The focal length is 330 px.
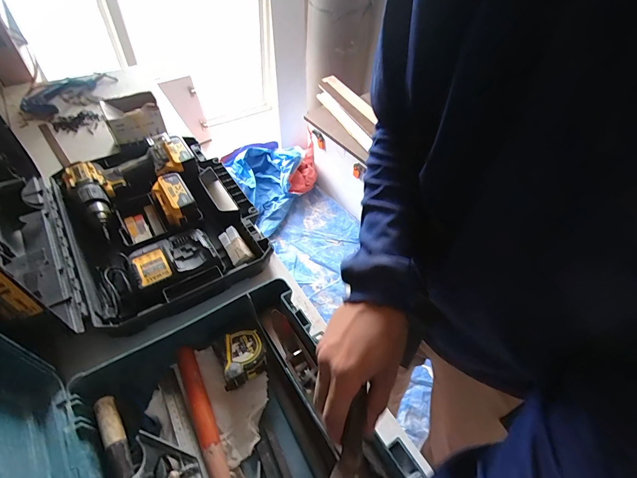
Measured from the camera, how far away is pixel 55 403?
0.411m

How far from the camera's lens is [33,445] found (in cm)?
35.7

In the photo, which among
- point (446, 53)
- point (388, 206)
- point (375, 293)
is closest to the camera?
point (446, 53)

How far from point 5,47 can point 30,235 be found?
0.871m

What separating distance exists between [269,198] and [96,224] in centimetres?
124.0

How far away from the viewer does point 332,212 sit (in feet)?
6.231

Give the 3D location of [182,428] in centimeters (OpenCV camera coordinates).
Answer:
(-19.4, 27.0, 47.0)

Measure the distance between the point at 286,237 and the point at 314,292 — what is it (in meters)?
0.361

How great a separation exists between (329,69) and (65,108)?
1.670 metres

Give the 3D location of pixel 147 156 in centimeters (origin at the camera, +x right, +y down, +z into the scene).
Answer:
(-39.6, -19.1, 76.5)

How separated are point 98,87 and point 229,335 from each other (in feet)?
3.346

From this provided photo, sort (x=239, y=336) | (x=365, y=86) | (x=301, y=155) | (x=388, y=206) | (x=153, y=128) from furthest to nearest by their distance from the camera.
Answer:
1. (x=365, y=86)
2. (x=301, y=155)
3. (x=153, y=128)
4. (x=239, y=336)
5. (x=388, y=206)

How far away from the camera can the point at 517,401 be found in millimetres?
466

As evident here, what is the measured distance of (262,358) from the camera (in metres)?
0.519

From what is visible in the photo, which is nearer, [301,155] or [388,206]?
[388,206]

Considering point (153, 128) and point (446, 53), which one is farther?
point (153, 128)

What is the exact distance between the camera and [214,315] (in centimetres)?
52.7

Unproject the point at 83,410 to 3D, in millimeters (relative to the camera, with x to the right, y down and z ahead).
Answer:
(-314, 229, 443)

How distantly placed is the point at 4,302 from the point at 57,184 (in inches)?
17.30

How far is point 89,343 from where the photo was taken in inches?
20.78

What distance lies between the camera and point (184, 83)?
2091 millimetres

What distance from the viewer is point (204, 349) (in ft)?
1.838

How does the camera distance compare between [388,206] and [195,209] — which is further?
[195,209]
